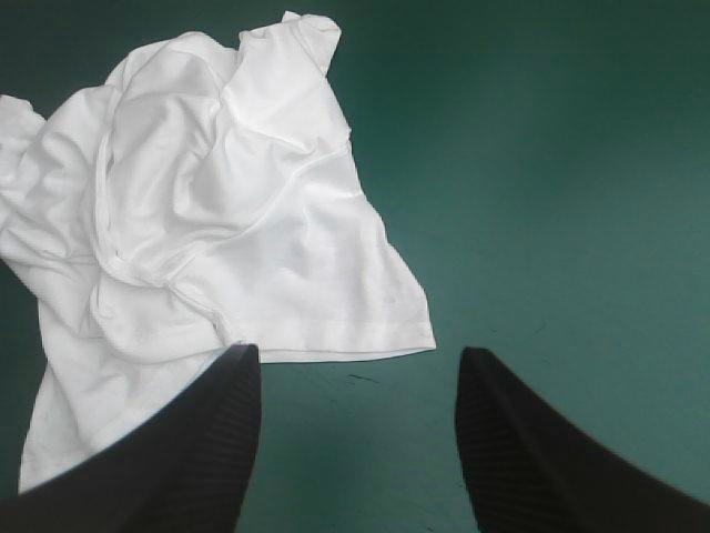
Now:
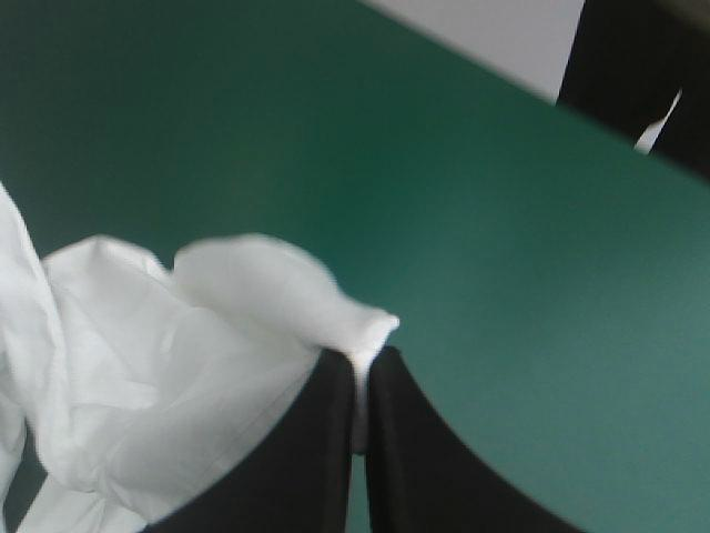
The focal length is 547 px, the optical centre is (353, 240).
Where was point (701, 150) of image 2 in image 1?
out of view
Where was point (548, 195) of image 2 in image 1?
[632, 35]
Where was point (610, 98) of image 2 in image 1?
out of view
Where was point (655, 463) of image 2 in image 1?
[699, 291]
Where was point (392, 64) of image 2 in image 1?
out of view
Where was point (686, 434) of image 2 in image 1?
out of view
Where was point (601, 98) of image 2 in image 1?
out of view
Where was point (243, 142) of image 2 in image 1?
out of view
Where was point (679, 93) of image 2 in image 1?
out of view
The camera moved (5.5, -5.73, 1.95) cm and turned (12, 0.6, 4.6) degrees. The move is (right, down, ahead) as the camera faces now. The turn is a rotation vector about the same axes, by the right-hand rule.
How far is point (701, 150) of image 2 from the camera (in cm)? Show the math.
Match in image 1: out of view, so can't triangulate
Estimated depth ≈ 72.2 cm
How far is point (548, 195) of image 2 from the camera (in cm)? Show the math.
Match in image 1: (632, 35)
Lens distortion: small
With the camera's turn undone = (632, 35) rotated by (-12, -0.6, -4.6) degrees = (597, 139)
Shift in y = 139 − 195 = -56 px
Pixels from centre = 139 − 240 = -101 px
Depth = (focal length × move down − pixels from centre × move ahead) / shift = (547 × (-5.73) − (-101) × 1.95) / (-56) = (-3134.31 − (-196.95)) / (-56) = -2937.36 / (-56) = 52.5 cm
